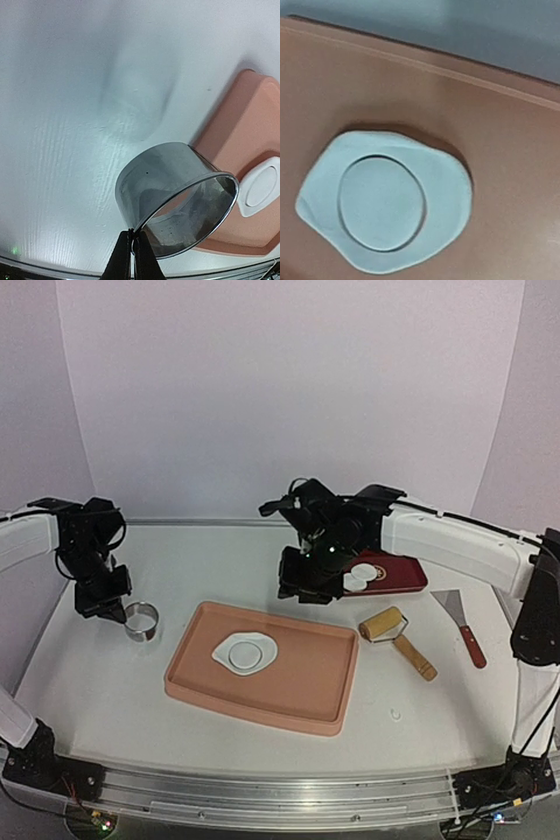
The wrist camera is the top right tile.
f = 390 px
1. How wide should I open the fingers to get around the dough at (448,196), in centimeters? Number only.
10.5
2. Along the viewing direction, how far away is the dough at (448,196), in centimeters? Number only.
24.0
